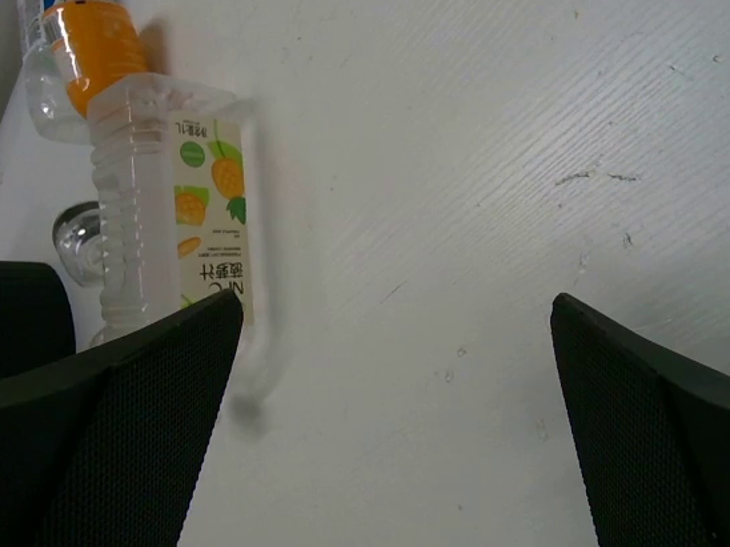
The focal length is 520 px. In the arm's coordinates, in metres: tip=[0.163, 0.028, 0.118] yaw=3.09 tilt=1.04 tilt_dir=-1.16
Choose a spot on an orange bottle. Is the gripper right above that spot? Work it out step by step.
Orange bottle: at (96, 47)
Spot straight below the gripper: (550, 282)
Error right in the picture ≈ -0.342 m
Error up in the picture ≈ 0.166 m
Picture right, in the arm's axes = (cos(yaw), sin(yaw)) = (cos(3.09), sin(3.09)) = (-0.999, 0.052)
Picture up, in the arm's axes = (-sin(yaw), cos(yaw)) = (-0.052, -0.999)
Move = error right · picture right + error up · picture up = -0.342 · (-0.999, 0.052) + 0.166 · (-0.052, -0.999) = (0.333, -0.184) m
Goal = tip + move = (0.163, 0.028) + (0.333, -0.184) = (0.496, -0.156) m
Distance to move = √(0.333² + (-0.184)²) = 0.380 m
Lined up (within 0.02 m)? 0.380 ≥ 0.02, so no
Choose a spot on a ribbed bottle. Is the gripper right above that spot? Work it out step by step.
Ribbed bottle: at (139, 214)
Spot straight below the gripper: (550, 282)
Error right in the picture ≈ -0.222 m
Error up in the picture ≈ 0.033 m
Picture right, in the arm's axes = (cos(yaw), sin(yaw)) = (cos(3.09), sin(3.09)) = (-0.999, 0.052)
Picture up, in the arm's axes = (-sin(yaw), cos(yaw)) = (-0.052, -0.999)
Move = error right · picture right + error up · picture up = -0.222 · (-0.999, 0.052) + 0.033 · (-0.052, -0.999) = (0.220, -0.045) m
Goal = tip + move = (0.163, 0.028) + (0.220, -0.045) = (0.383, -0.017) m
Distance to move = √(0.220² + (-0.045)²) = 0.225 m
Lined up (within 0.02 m)? 0.225 ≥ 0.02, so no
